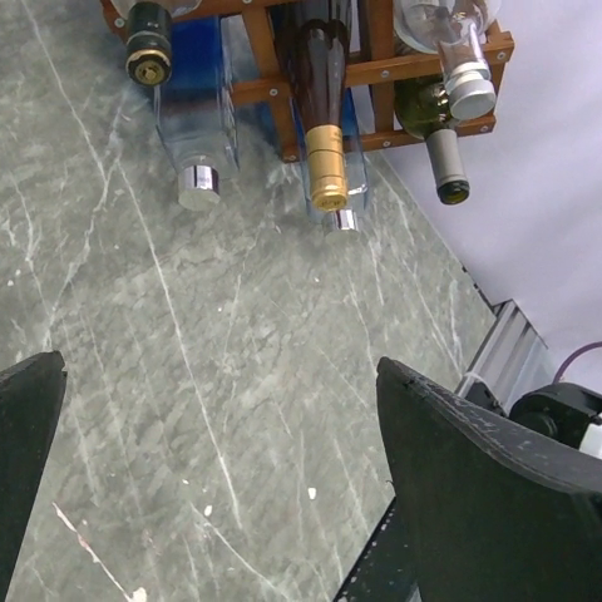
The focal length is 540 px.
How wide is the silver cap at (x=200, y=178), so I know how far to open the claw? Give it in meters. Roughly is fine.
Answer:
0.03 meters
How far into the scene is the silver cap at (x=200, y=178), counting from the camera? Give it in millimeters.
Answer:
428 millimeters
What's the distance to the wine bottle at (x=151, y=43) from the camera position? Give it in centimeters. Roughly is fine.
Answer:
34 centimeters
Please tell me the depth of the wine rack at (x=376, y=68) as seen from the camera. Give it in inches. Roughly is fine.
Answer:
20 inches
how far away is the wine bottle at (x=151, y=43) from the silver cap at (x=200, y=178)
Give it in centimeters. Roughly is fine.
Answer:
11 centimeters
